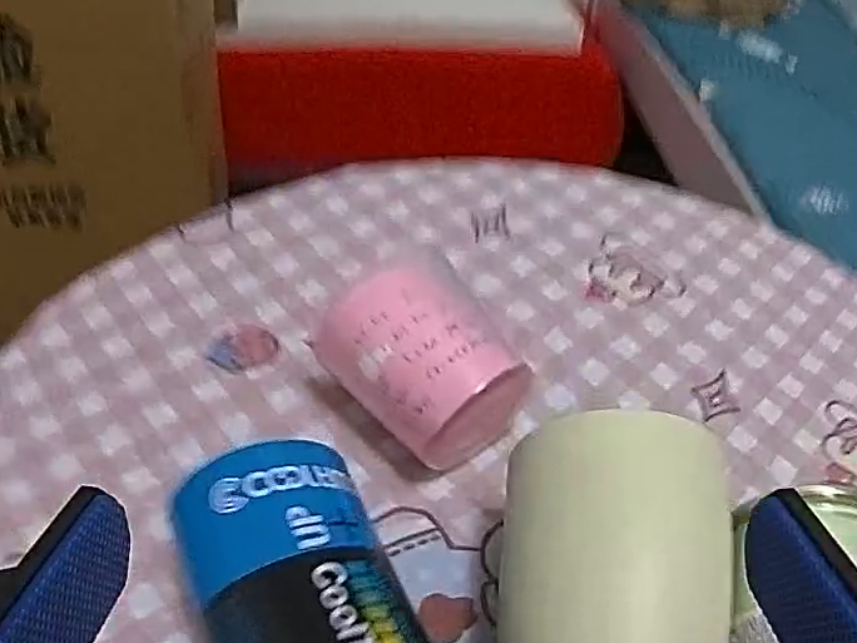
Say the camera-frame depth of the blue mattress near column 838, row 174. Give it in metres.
1.031 metres
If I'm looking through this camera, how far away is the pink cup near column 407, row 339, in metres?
0.283 metres
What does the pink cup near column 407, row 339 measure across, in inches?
2.2 inches
